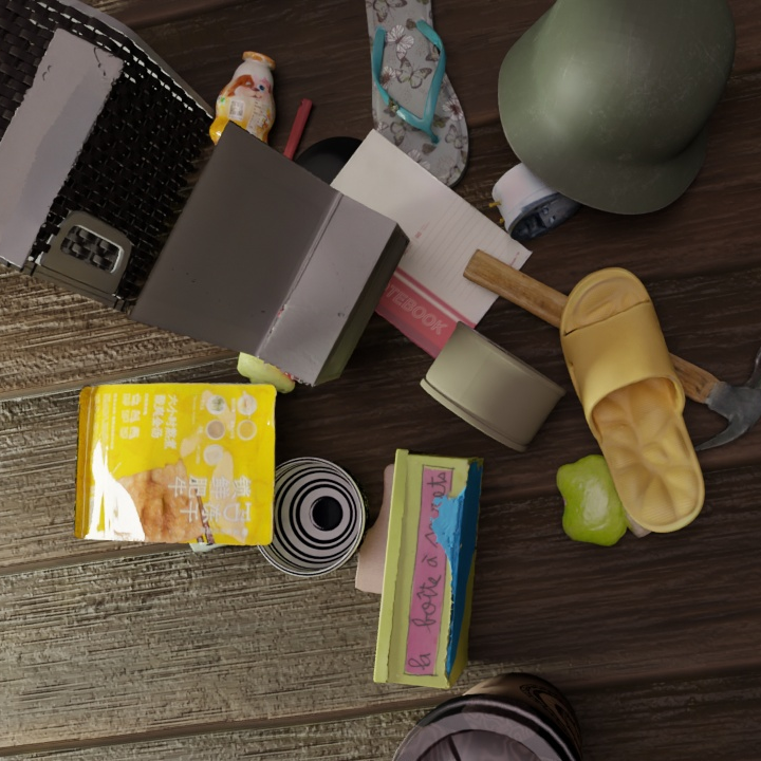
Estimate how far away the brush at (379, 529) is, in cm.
102.3
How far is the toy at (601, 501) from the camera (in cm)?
97.3
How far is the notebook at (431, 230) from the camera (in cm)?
101.2
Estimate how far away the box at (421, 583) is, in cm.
95.8
